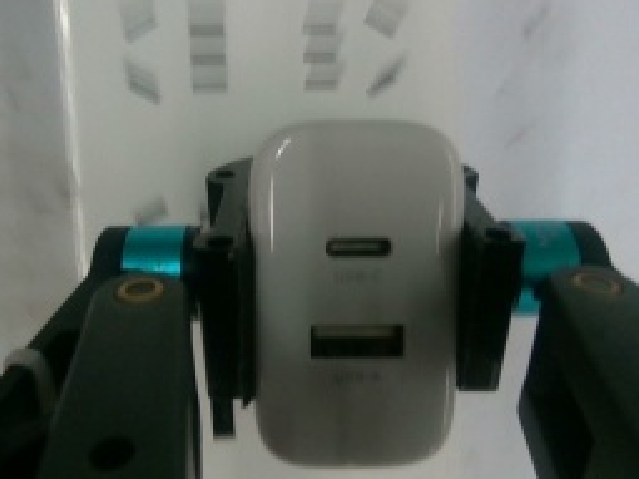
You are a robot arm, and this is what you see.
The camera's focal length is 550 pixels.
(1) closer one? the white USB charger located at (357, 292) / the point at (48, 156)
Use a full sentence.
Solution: Looking at the white USB charger located at (357, 292) and the point at (48, 156), the camera sits closer to the white USB charger located at (357, 292).
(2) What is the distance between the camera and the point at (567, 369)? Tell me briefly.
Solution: The depth of the point at (567, 369) is 0.070 m.
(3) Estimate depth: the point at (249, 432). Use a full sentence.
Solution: From where the picture was taken, the point at (249, 432) is about 0.130 m away.
